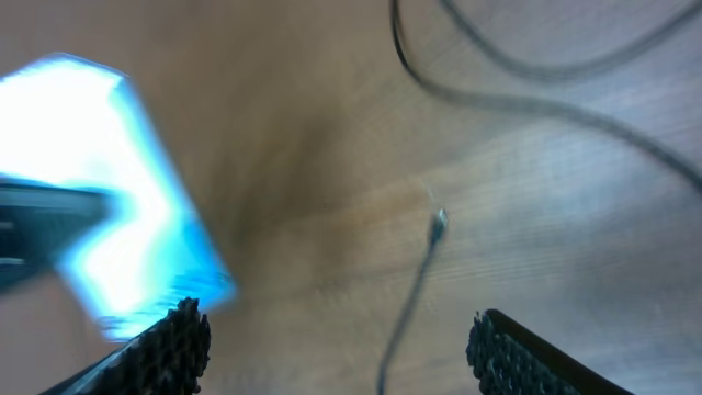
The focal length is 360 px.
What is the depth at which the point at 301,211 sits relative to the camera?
1.344 ft

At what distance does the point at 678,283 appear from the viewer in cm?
22.4

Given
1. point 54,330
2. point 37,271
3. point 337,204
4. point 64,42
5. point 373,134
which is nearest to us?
point 37,271

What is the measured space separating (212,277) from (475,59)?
0.265 metres

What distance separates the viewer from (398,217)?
1.111ft

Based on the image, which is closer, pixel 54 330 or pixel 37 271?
pixel 37 271

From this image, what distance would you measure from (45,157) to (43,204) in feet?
0.093

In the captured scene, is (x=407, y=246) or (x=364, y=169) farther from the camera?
(x=364, y=169)

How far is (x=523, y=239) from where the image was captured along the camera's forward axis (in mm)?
276

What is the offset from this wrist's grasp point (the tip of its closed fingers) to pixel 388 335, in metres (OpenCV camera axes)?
(0.040, 0.099, 0.248)

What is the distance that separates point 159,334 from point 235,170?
42.8 centimetres

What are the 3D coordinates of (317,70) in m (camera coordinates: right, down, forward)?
(-0.034, -0.141, 0.398)

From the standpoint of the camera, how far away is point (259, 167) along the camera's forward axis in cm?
45.3

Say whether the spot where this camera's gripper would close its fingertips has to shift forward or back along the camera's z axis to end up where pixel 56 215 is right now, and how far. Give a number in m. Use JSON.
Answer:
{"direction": "forward", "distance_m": 0.103}

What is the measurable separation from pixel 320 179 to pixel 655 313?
298 mm

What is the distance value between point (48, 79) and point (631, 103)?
1.196 ft

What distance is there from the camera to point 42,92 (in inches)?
7.88

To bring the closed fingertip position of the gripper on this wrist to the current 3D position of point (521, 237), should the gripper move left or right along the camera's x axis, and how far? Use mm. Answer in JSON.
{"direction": "right", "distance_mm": 136}

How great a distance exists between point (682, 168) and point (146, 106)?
0.713 m

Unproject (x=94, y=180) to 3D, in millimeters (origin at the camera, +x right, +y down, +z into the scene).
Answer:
(-148, -9, 206)

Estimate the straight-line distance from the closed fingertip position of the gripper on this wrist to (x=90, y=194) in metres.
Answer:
0.189

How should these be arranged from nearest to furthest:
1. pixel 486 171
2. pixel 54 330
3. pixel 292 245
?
pixel 486 171 → pixel 292 245 → pixel 54 330

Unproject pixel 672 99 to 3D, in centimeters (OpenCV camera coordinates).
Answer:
(20.9, -6.2, 22.6)

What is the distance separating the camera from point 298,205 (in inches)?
16.23

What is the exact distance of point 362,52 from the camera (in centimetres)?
36.4

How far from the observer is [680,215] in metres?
0.223

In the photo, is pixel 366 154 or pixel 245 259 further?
pixel 245 259
